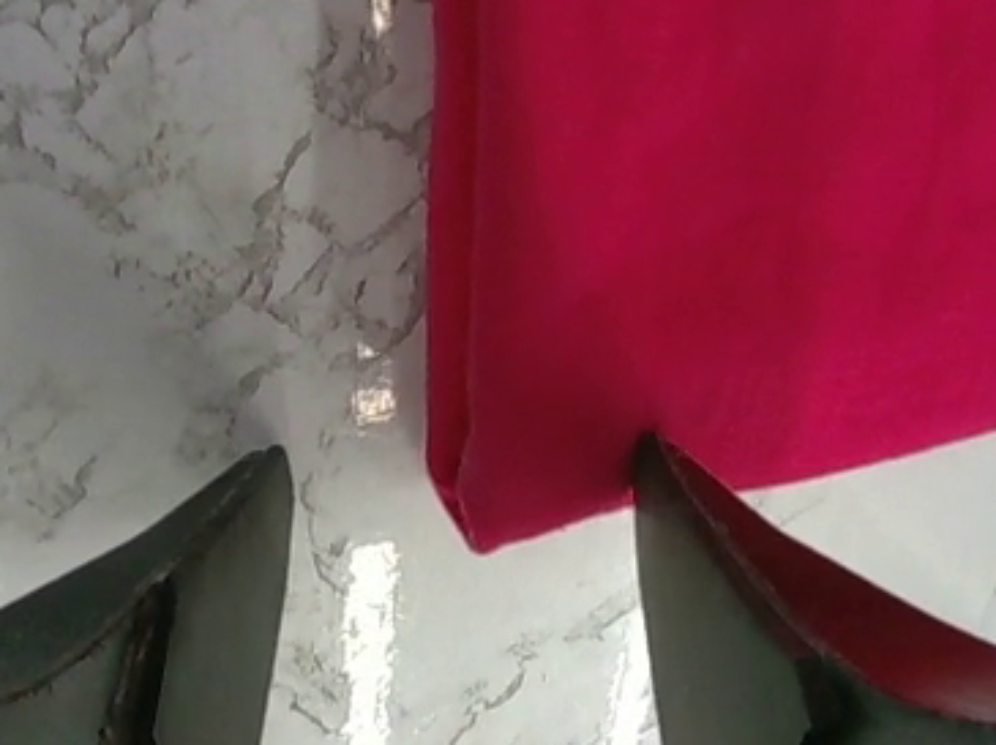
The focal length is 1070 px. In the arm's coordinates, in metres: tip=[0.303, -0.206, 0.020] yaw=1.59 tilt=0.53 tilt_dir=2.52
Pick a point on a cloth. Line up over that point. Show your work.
Cloth: pixel (880, 42)
Going straight down, the gripper lands at: (442, 450)
Error right in the picture: about 0.060 m
Error up in the picture: about 0.055 m
Picture right, in the arm's axes = (cos(yaw), sin(yaw)) = (cos(1.59), sin(1.59)) = (-0.019, 1.000)
Picture up, in the arm's axes = (-sin(yaw), cos(yaw)) = (-1.000, -0.019)
Move = error right * picture right + error up * picture up = 0.060 * (-0.019, 1.000) + 0.055 * (-1.000, -0.019) = (-0.056, 0.059) m
Goal = tip + move = (0.303, -0.206) + (-0.056, 0.059) = (0.247, -0.147) m
Length of the move = sqrt((-0.056)^2 + 0.059^2) = 0.081 m
Lined up before moving (within 0.02 m)? 0.081 >= 0.02, so no
